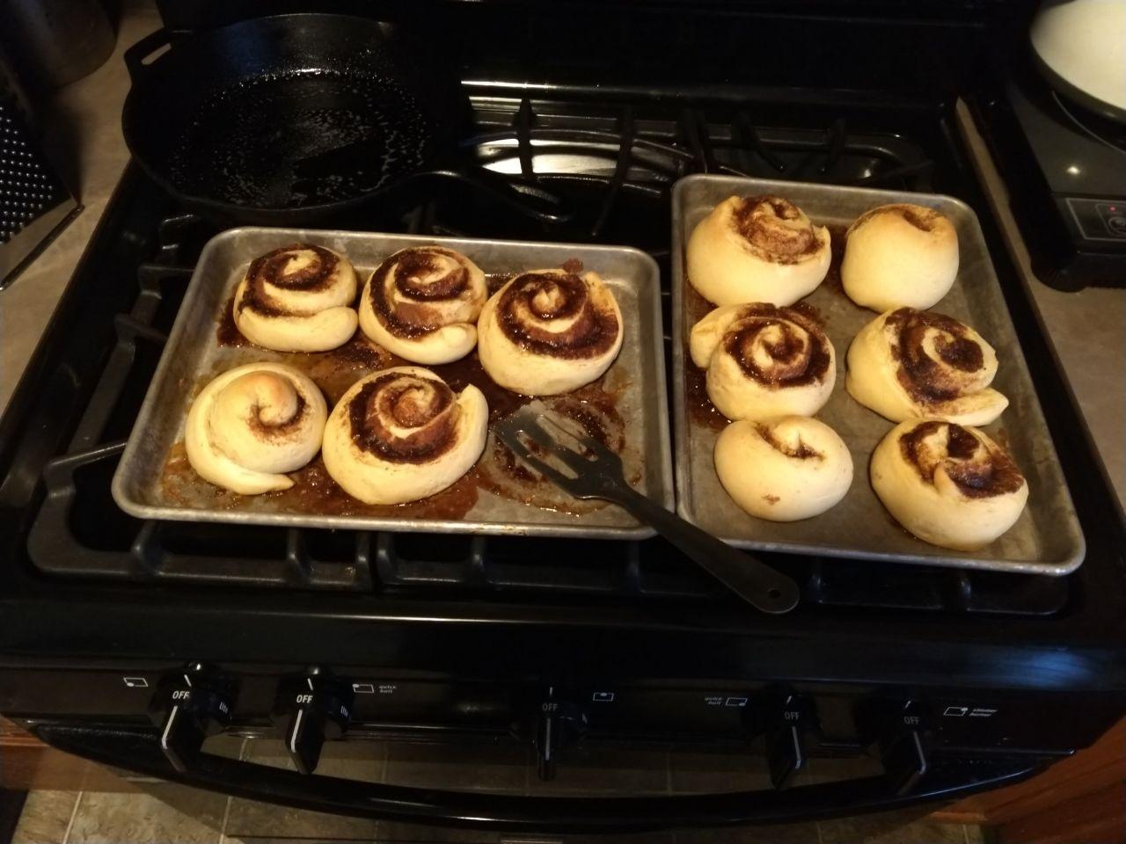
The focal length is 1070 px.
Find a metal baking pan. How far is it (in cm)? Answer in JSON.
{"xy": [333, 372], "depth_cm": 78.2}
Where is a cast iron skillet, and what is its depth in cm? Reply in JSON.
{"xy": [301, 120], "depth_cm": 87.4}
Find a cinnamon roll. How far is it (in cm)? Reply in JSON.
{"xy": [403, 436], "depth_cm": 70.1}
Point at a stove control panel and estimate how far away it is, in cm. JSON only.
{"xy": [567, 718], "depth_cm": 68.0}
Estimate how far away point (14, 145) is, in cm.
77.7
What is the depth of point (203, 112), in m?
0.87
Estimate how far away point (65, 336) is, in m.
0.74
